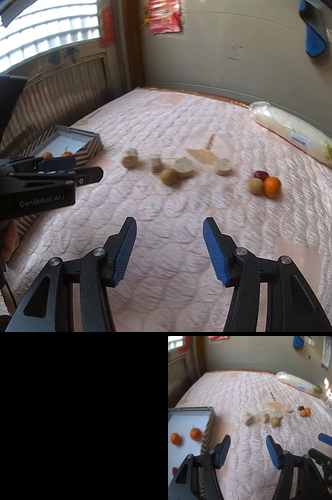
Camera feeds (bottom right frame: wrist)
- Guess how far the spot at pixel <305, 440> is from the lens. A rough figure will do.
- About 19 centimetres
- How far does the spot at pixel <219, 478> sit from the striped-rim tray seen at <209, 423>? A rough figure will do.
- About 13 centimetres
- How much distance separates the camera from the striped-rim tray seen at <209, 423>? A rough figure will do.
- About 17 centimetres
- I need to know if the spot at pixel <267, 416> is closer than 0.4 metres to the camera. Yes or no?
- Yes
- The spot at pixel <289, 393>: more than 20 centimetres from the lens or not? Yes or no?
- Yes
